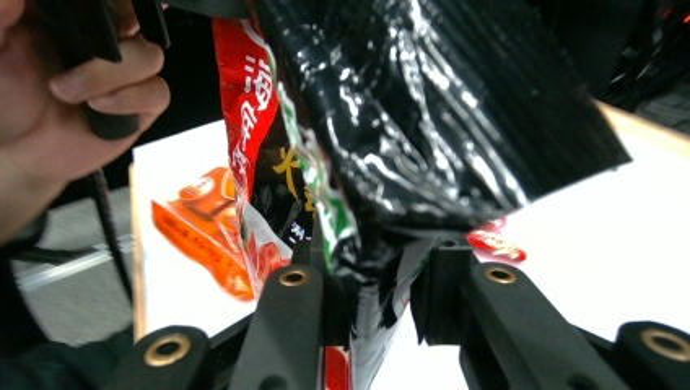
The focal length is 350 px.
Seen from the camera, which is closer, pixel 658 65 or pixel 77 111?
pixel 77 111

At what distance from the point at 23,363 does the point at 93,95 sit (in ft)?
1.04

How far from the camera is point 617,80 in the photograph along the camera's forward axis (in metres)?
1.43

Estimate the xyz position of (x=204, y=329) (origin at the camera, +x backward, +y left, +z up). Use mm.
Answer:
(-271, 108, -103)

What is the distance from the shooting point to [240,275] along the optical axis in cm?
29.1

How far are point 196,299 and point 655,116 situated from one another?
1952mm

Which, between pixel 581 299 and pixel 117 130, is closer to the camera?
pixel 117 130

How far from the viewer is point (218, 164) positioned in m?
0.40

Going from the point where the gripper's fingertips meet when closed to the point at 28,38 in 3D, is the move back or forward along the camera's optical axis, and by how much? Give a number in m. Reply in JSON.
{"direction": "forward", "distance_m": 0.048}

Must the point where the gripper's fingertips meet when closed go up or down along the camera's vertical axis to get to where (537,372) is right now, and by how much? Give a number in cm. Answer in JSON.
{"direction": "down", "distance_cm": 1.7}

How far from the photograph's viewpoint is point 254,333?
0.06 meters

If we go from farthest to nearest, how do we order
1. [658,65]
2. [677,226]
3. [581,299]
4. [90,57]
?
[658,65] > [677,226] > [581,299] > [90,57]

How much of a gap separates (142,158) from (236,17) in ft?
1.33

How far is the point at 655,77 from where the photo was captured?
1.54 metres

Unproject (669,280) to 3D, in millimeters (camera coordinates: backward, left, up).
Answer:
(-258, -239, -62)

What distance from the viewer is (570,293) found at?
259 millimetres

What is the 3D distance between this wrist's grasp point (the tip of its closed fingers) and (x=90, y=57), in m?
0.16

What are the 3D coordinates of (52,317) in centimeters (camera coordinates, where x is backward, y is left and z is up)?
(-110.2, 91.4, -38.2)

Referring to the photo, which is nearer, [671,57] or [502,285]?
[502,285]

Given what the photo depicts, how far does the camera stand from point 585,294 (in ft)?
0.84

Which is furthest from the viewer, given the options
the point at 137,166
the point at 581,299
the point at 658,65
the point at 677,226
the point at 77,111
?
the point at 658,65

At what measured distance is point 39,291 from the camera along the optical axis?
3.868ft

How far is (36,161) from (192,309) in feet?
0.50

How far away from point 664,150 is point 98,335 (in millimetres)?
1343

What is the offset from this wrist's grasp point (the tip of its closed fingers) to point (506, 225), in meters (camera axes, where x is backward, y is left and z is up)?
(-0.195, -0.133, -0.017)

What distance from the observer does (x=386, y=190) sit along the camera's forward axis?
49mm

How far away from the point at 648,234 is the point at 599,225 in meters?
0.03
